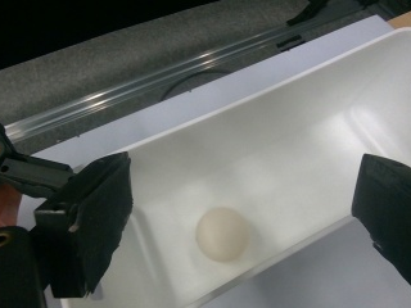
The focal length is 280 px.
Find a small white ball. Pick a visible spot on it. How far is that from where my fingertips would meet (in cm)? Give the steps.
Where the fingertips would meet: at (235, 175), depth ≈ 11.2 cm
Small white ball: at (221, 234), depth ≈ 23.3 cm
Forward = object depth − fingertip depth = 23.3 − 11.2 = 12.1 cm
Right of the fingertips ≈ -0.2 cm
Down from the fingertips ≈ 5.9 cm
Distance = √(forward² + right² + down²) = √(12.1² + (-0.2)² + 5.9²) = 13.5 cm
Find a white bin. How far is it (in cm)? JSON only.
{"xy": [302, 95], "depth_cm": 20.9}
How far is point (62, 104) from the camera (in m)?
1.09
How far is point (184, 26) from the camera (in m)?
1.24
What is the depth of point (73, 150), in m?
0.28
